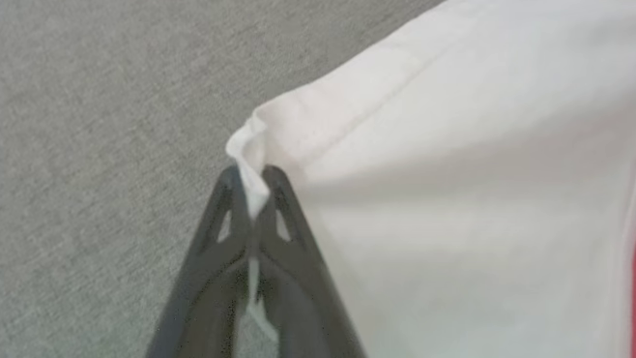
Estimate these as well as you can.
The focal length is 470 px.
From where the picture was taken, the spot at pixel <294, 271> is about 7.8 cm away.
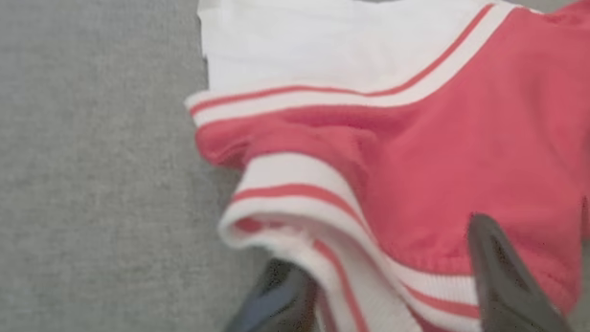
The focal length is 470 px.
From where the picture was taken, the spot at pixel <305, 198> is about 9.6 cm away.
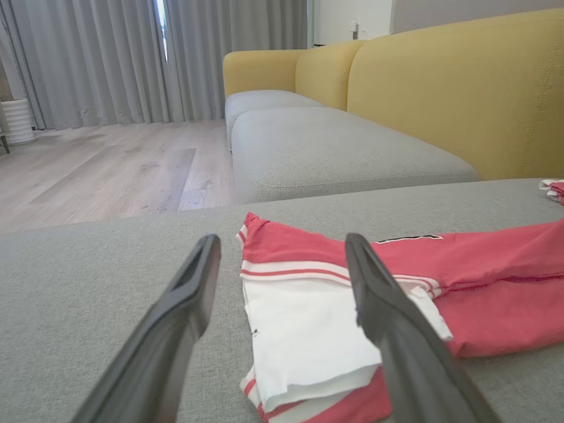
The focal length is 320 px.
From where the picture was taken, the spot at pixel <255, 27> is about 331.5 cm away.
